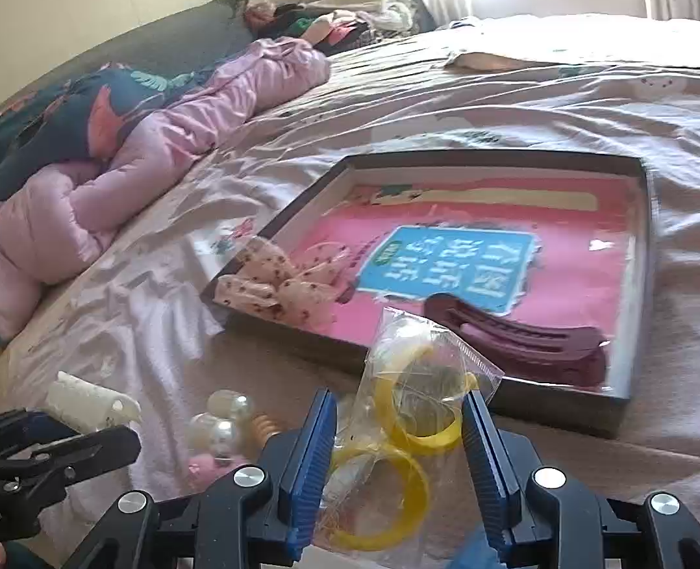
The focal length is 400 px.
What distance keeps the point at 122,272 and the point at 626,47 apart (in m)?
1.09

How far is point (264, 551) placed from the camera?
6.3 cm

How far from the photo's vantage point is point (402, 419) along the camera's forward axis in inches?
4.67

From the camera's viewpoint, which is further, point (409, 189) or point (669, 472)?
point (409, 189)

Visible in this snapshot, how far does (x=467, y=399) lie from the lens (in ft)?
0.36

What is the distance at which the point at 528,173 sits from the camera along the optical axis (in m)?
0.32

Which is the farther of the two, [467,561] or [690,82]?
[690,82]

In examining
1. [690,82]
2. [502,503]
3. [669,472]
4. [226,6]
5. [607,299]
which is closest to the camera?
[502,503]

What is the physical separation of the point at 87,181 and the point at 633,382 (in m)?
0.94

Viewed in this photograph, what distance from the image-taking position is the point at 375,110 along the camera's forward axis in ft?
2.03

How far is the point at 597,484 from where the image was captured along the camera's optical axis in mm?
132

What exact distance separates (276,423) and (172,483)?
0.08 m

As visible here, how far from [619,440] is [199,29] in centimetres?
227.3

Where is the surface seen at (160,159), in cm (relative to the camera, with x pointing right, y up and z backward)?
(-42.2, 27.5, -78.1)

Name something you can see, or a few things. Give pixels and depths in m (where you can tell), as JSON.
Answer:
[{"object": "maroon clip", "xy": [523, 348], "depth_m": 0.196}, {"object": "dark cardboard tray", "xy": [639, 293]}, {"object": "dotted bow", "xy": [279, 286], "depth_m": 0.302}]

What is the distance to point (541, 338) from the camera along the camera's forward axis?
193 mm

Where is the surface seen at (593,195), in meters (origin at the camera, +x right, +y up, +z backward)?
(0.198, 0.077, -0.279)

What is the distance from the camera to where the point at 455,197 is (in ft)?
1.14
